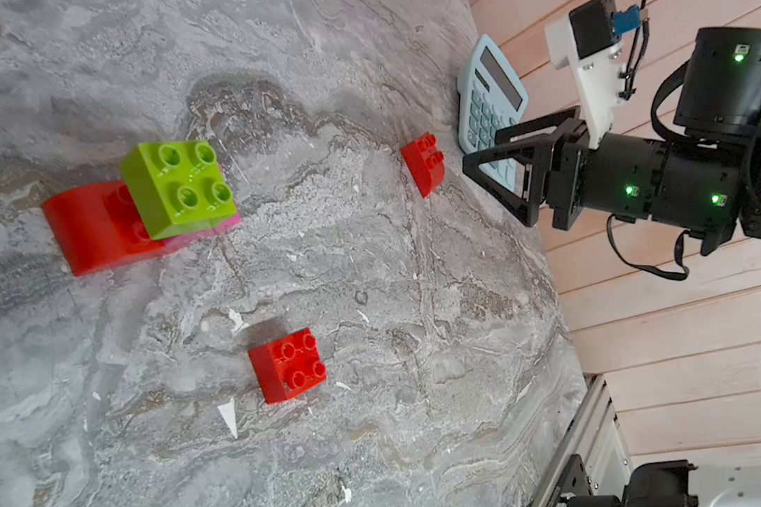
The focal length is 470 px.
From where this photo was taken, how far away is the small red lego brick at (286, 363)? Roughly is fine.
Depth: 10 inches.
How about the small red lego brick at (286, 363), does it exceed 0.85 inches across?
yes
